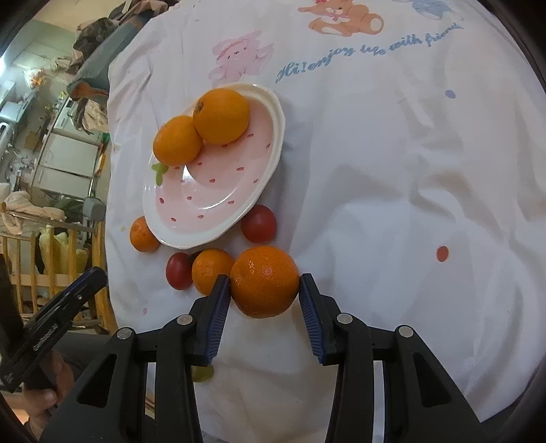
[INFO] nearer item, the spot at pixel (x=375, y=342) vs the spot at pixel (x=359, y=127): the spot at pixel (x=375, y=342)
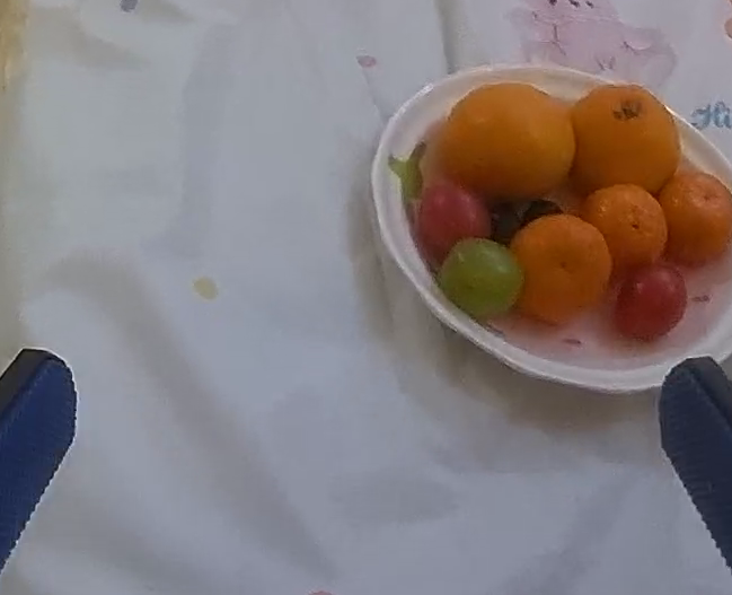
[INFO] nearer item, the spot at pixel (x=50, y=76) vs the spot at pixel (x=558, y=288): the spot at pixel (x=558, y=288)
